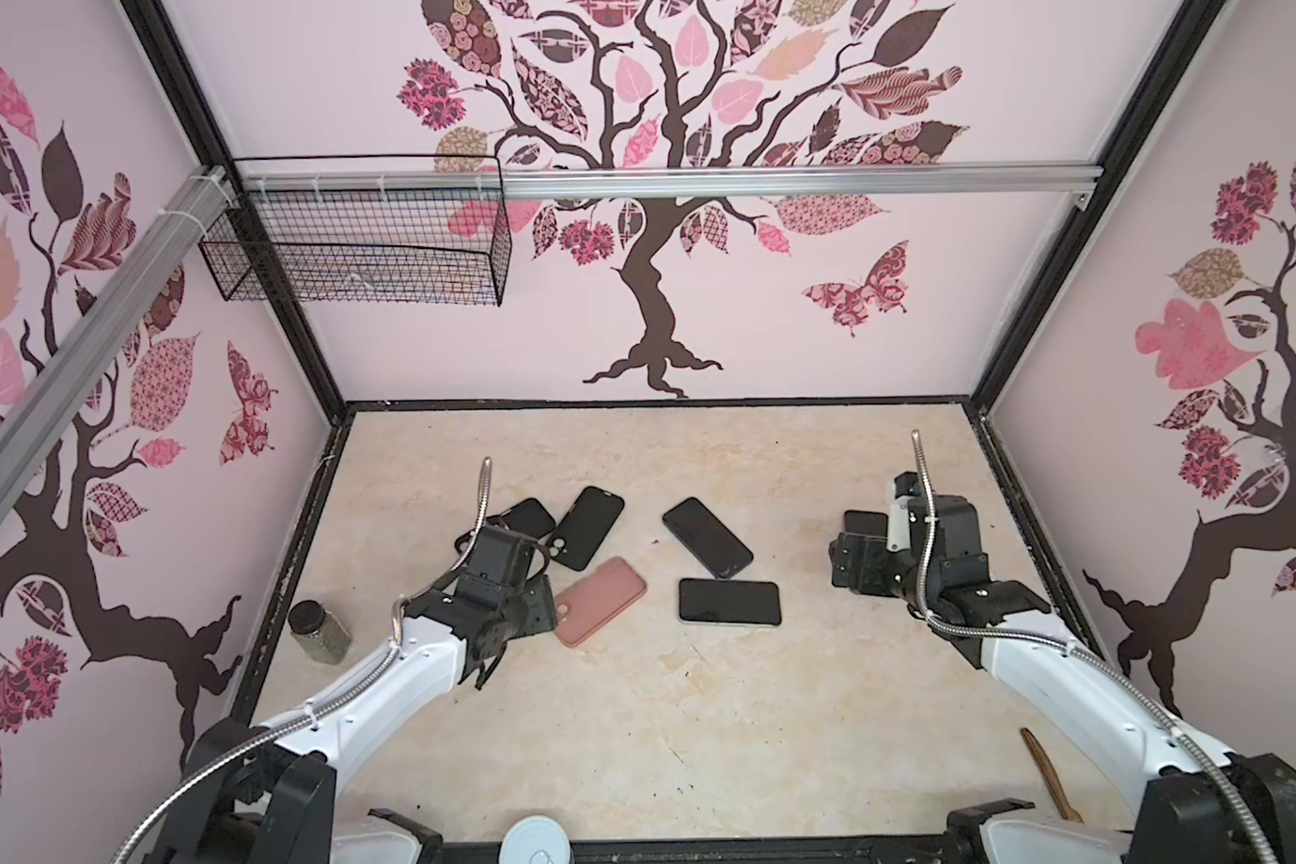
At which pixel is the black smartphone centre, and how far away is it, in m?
(691, 521), 1.082 m
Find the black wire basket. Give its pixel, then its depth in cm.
(437, 247), 82.1 cm
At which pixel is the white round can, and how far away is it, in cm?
(536, 858), 72.2 cm
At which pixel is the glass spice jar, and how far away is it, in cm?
(310, 624), 85.8 cm
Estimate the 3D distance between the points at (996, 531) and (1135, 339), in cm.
32.9
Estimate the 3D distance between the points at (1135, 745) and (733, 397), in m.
0.879
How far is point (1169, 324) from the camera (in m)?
0.858
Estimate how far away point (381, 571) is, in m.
1.022
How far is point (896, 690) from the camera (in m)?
0.904
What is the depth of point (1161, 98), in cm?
85.0
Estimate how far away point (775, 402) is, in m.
1.248
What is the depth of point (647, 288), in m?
1.116
